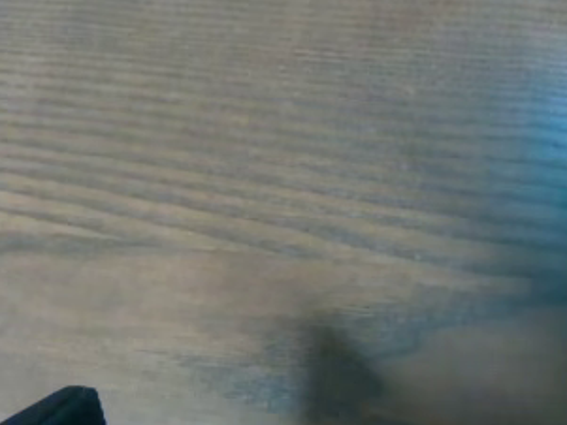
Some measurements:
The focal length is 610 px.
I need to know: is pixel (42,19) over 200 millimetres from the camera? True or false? True
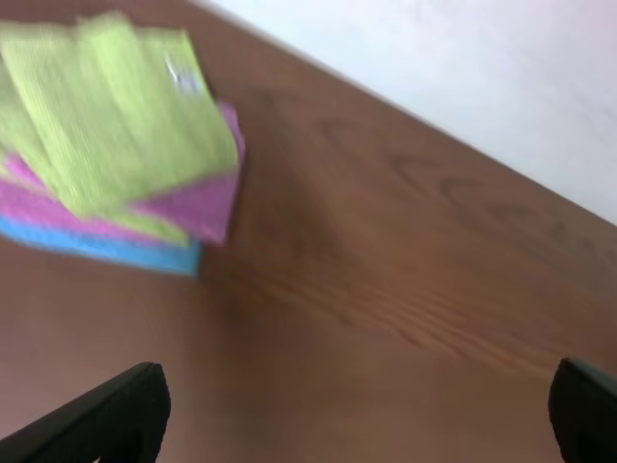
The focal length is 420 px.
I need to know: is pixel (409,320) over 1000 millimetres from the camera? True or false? False
